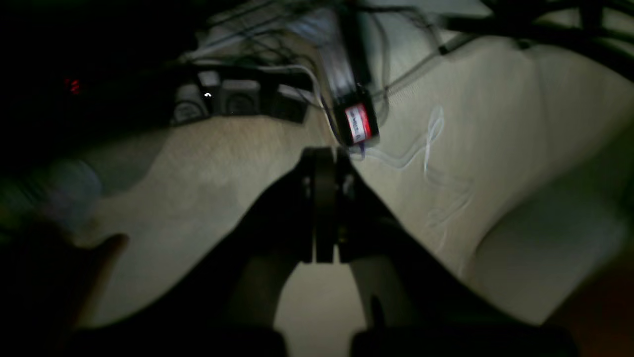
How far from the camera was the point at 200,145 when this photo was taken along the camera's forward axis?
0.151m

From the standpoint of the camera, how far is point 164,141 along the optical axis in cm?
14.5

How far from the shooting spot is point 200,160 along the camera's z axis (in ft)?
0.508

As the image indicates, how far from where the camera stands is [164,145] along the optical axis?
0.146 m
